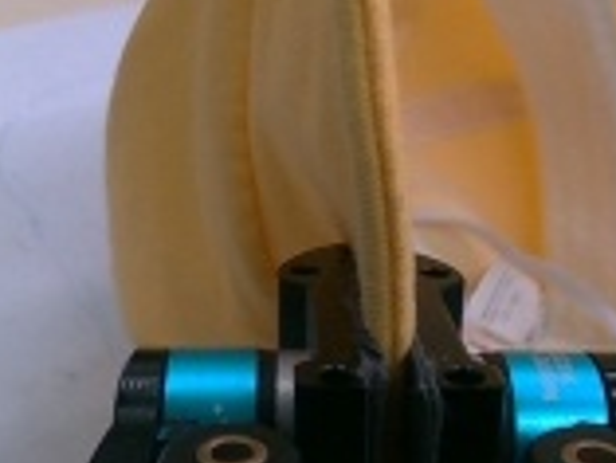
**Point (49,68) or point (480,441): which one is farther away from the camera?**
point (49,68)

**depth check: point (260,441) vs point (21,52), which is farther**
point (21,52)

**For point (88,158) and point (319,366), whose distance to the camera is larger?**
point (88,158)

